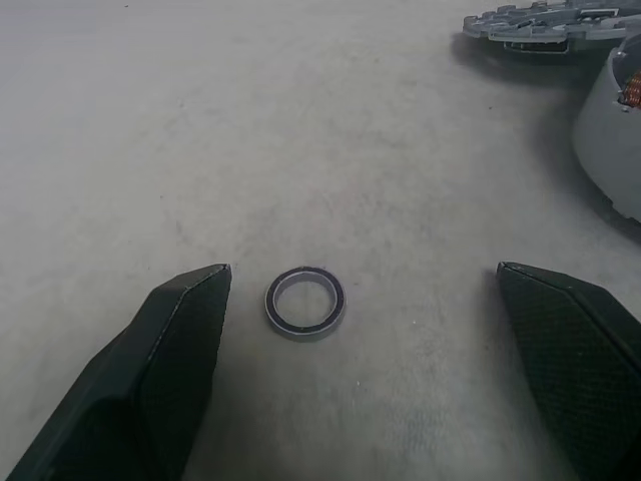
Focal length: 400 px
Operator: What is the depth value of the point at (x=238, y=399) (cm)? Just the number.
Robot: 8.3
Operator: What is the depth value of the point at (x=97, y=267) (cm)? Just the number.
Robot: 10.9
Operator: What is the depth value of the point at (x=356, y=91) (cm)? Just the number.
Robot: 15.8
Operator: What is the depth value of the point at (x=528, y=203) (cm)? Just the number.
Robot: 11.4
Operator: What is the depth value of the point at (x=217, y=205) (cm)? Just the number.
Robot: 12.1
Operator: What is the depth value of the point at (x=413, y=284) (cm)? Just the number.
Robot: 10.0
